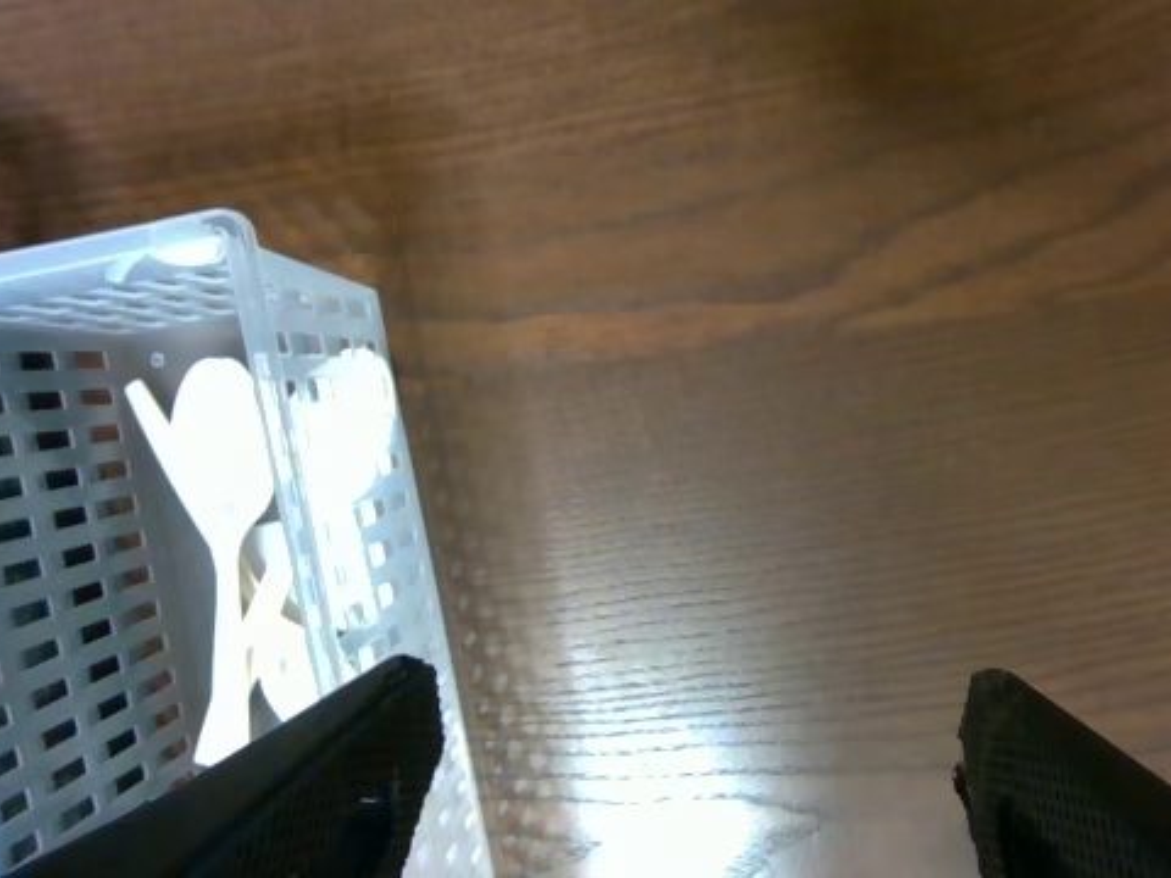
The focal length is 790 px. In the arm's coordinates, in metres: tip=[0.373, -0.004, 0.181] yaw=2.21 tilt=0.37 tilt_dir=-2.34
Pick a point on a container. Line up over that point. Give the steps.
Container: at (64, 559)
Going straight down, the gripper lands at: (731, 502)
Error right in the picture: about -0.225 m
Error up in the picture: about -0.020 m
Picture right, in the arm's axes = (cos(yaw), sin(yaw)) = (cos(2.21), sin(2.21)) = (-0.597, 0.803)
Picture up, in the arm's axes = (-sin(yaw), cos(yaw)) = (-0.803, -0.597)
Move = error right * picture right + error up * picture up = -0.225 * (-0.597, 0.803) + (-0.020) * (-0.803, -0.597) = (0.150, -0.169) m
Target = tip + move = (0.373, -0.004) + (0.150, -0.169) = (0.523, -0.173) m
Length of the move = sqrt(0.150^2 + (-0.169)^2) = 0.226 m
Lined up before the move (within 0.02 m)? 0.226 >= 0.02, so no
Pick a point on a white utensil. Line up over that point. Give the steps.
White utensil: at (211, 452)
Going straight down, the gripper lands at: (731, 502)
Error right in the picture: about -0.183 m
Error up in the picture: about 0.017 m
Picture right, in the arm's axes = (cos(yaw), sin(yaw)) = (cos(2.21), sin(2.21)) = (-0.597, 0.803)
Picture up, in the arm's axes = (-sin(yaw), cos(yaw)) = (-0.803, -0.597)
Move = error right * picture right + error up * picture up = -0.183 * (-0.597, 0.803) + 0.017 * (-0.803, -0.597) = (0.096, -0.157) m
Target = tip + move = (0.373, -0.004) + (0.096, -0.157) = (0.469, -0.161) m
Length of the move = sqrt(0.096^2 + (-0.157)^2) = 0.184 m
Lined up before the move (within 0.02 m)? 0.184 >= 0.02, so no
